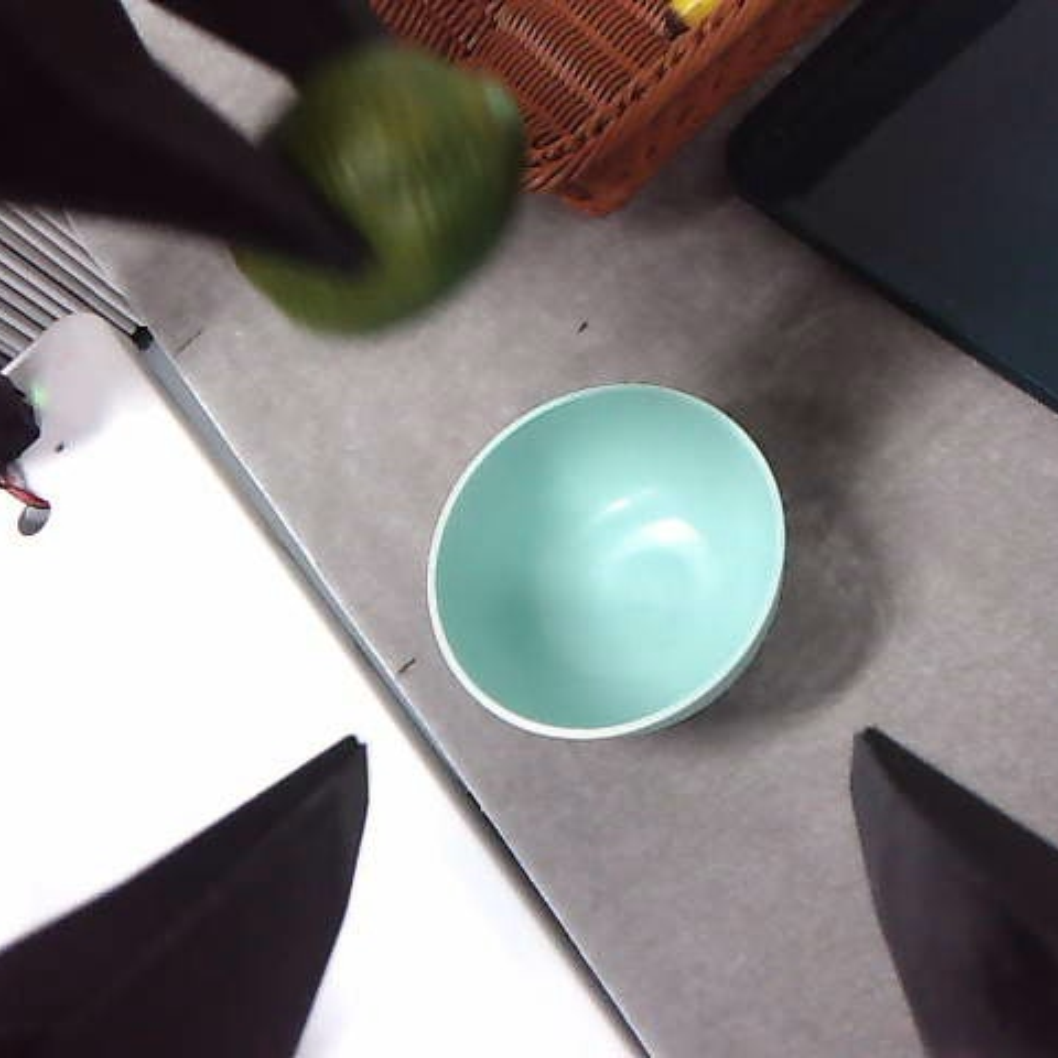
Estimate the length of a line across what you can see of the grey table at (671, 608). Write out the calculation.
True size ≈ 24.1 cm
Endpoints: (454, 761), (999, 379)
Apparent size = √((999 - 454)² + (761 - 379)²) = 666 px
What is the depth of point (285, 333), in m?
0.479
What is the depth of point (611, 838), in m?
0.341
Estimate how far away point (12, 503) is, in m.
0.493
